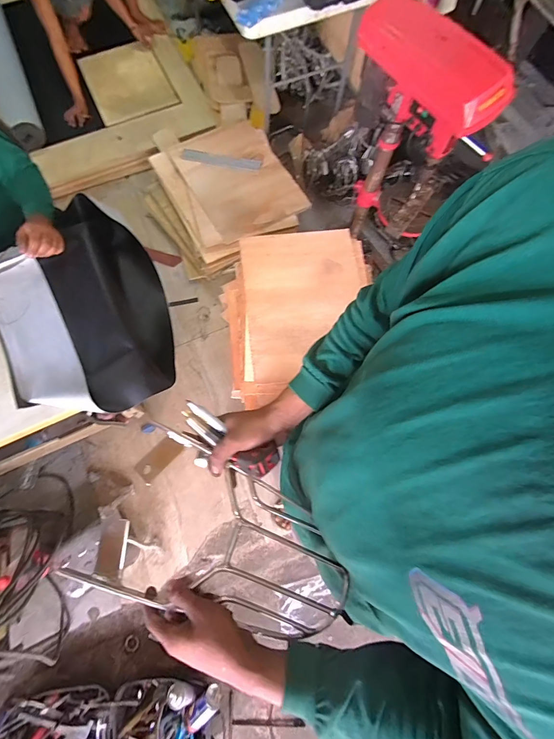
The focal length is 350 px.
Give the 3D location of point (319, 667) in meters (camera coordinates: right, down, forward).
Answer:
(0.043, 0.323, 0.395)

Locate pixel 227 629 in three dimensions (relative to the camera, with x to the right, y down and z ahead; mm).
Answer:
(-61, 300, 410)

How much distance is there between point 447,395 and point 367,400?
0.247ft

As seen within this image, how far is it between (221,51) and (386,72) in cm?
157.8

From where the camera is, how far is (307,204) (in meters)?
1.65

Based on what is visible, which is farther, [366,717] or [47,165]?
[47,165]

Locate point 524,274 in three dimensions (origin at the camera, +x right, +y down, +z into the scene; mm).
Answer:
(143, -56, 217)

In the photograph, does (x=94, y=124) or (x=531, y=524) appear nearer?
(x=531, y=524)

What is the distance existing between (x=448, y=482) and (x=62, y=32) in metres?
2.76

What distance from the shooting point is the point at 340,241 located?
4.740ft

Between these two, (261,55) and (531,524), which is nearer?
(531,524)

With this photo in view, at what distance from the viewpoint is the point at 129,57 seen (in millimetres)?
1983

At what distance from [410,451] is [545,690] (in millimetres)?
131

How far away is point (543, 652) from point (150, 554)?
1.47m

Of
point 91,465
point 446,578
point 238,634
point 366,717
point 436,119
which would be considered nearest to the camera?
point 446,578

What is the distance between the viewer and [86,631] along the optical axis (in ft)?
4.40

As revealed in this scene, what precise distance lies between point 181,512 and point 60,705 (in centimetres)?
74.8

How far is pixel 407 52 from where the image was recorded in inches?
38.98

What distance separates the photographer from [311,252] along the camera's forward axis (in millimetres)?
1410

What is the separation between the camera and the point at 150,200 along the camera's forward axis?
5.895 feet

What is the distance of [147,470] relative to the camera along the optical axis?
1.730 ft

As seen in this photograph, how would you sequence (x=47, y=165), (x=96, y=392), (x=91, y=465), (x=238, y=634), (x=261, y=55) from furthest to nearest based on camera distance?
(x=261, y=55)
(x=47, y=165)
(x=91, y=465)
(x=96, y=392)
(x=238, y=634)

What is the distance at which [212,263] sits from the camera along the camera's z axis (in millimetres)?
1573
